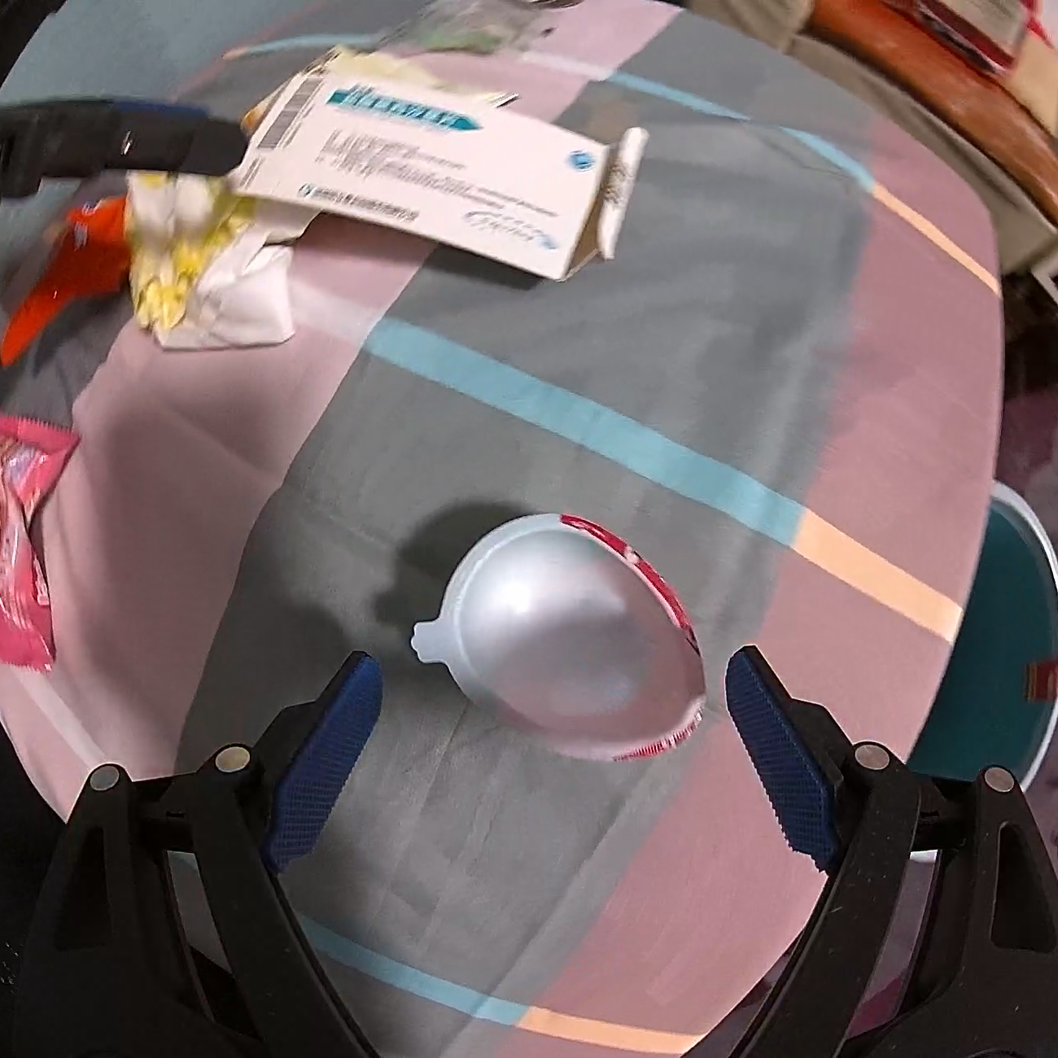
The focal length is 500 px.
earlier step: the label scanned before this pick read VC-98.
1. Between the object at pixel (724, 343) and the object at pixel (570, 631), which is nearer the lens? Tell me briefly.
Should be the object at pixel (570, 631).
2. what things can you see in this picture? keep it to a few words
white box, plastic shell, pink wrapper, crumpled tissue, bucket, gripper
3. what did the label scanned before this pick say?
the label read VC-98.
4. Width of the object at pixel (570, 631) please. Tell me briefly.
5.2 centimeters wide.
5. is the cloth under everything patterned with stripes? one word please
yes
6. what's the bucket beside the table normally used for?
it's normally used for holding or carrying things like water or trash.
